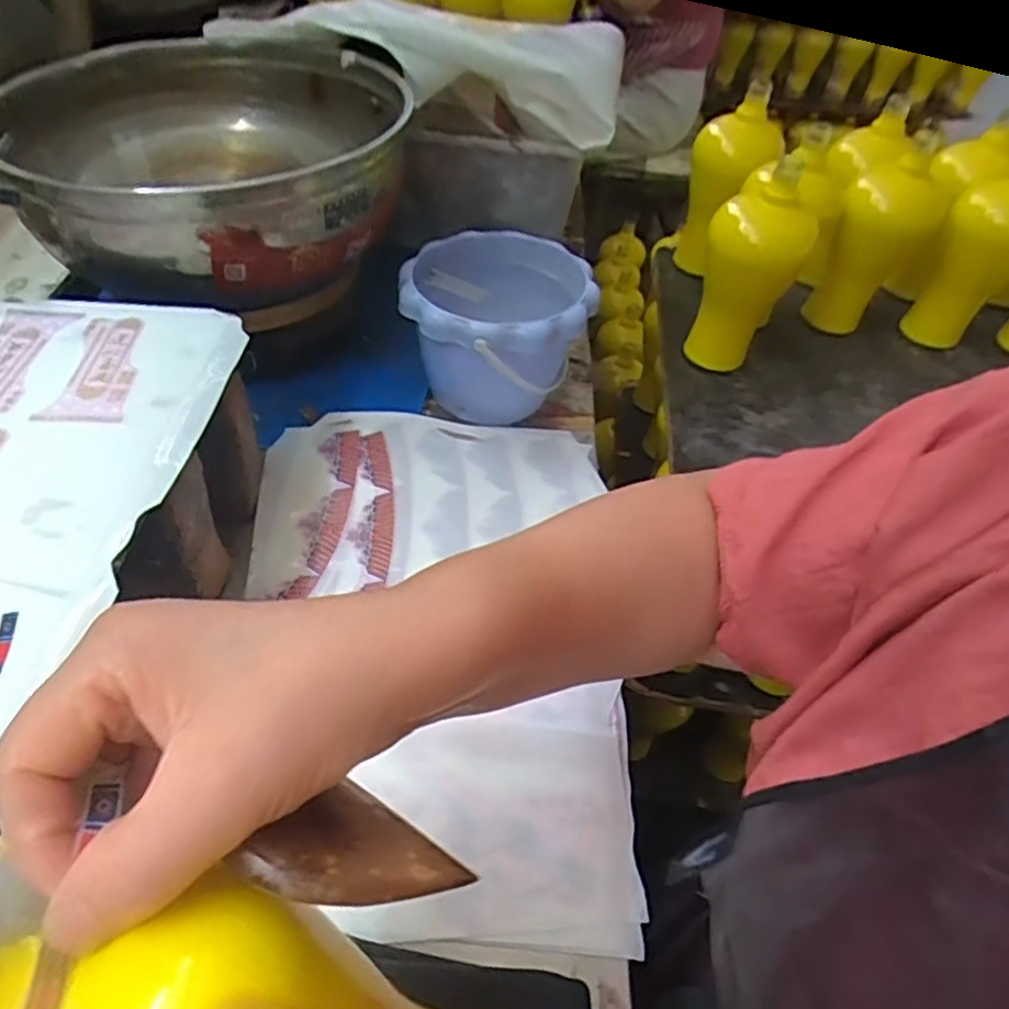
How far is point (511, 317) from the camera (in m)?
0.56
